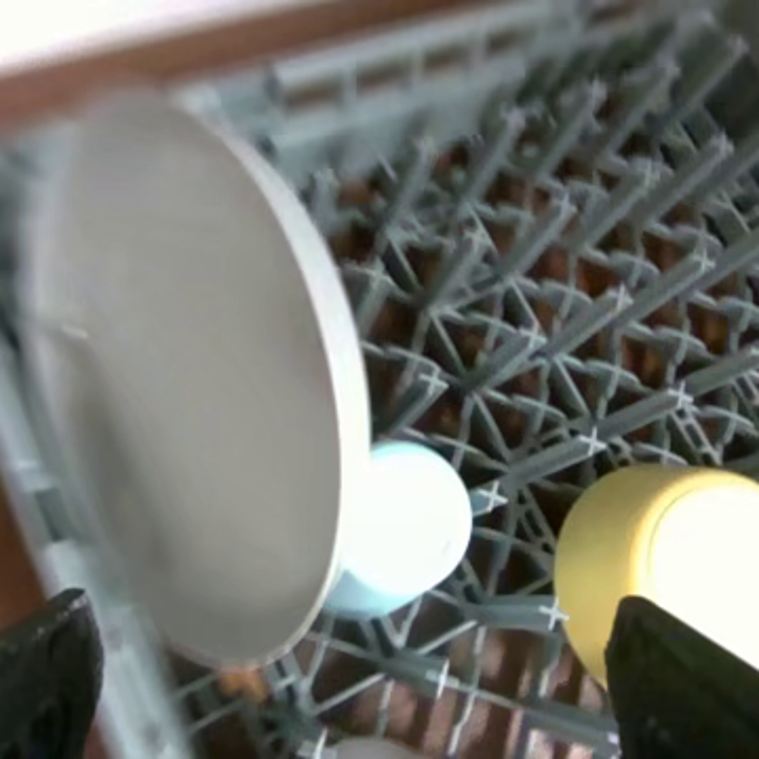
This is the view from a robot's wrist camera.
How much more must the gripper move forward for its fingers to be level with the yellow bowl at 694,572? [millimeters]
Answer:
158
Which is nearer the gripper, the pale grey plate at 178,359 or the rack at 631,275?
Answer:
pale grey plate
Tell the distance of the fingers tips to the blue cup at 412,528. [millimeters]
Answer:
164
How far do I need to slide sideways to line up with the yellow bowl at 694,572? [millimeters] Count right as positive.
Answer:
145
